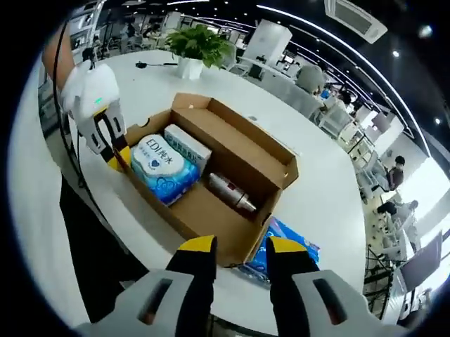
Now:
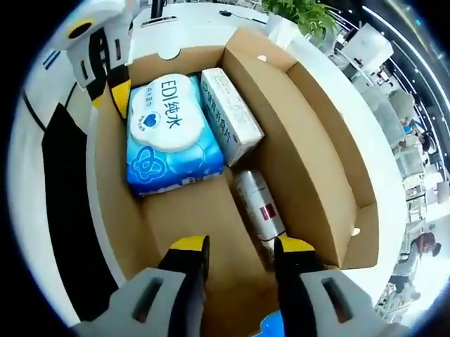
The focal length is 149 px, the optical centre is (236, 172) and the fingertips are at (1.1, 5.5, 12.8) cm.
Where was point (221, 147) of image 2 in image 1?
[194, 165]
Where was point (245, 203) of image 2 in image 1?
[218, 189]
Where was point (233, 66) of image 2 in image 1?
[178, 119]
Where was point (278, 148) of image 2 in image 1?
[222, 155]
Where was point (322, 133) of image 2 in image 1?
[241, 136]
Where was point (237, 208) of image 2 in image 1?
[215, 195]
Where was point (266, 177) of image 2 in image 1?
[222, 171]
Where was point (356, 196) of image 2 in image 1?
[280, 160]
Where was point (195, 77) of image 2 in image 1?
[159, 134]
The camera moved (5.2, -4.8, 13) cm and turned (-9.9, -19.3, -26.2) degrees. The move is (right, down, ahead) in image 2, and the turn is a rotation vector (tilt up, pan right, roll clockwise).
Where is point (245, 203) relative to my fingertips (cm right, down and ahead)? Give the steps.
In image 1: (218, 189)
Lens distortion: small
Without the rotation = (218, 189) rotated by (9.9, 19.3, 26.2) degrees = (267, 166)
Disparity in y = 166 − 203 = -37 px
Pixels from centre = 166 − 172 = -6 px
Depth = (focal length × move down − pixels from centre × move ahead) ÷ disparity = (149 × (-4.8) − (-6) × 13) ÷ (-37) = (-715.2 − (-78)) ÷ (-37) = -637.2 ÷ (-37) = 17.2 cm
Right of the camera = (x − centre x) × depth ÷ focal length = (245 − 236) × 17.2 ÷ 149 = 1.0 cm
Down from the camera = (y − centre y) × depth ÷ focal length = (203 − 172) × 17.2 ÷ 149 = 3.6 cm
From the fingertips = (right, down, depth) − fingertips = (1.0, 3.6, 17.2) − (1.1, 5.5, 12.8) = (-0.1, -1.9, 4.4) cm
Between the fingers? no
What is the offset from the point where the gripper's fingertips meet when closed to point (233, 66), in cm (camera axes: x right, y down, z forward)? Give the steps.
In image 1: (178, 119)
Lens distortion: too large to triangulate
Depth ≈ 15.1 cm
Right of the camera ≈ -0.4 cm
Down from the camera ≈ -13.2 cm
From the fingertips = (right, down, depth) − fingertips = (-0.4, -13.2, 15.1) − (1.1, 5.5, 12.8) = (-1.5, -18.7, 2.3) cm
Between the fingers? no
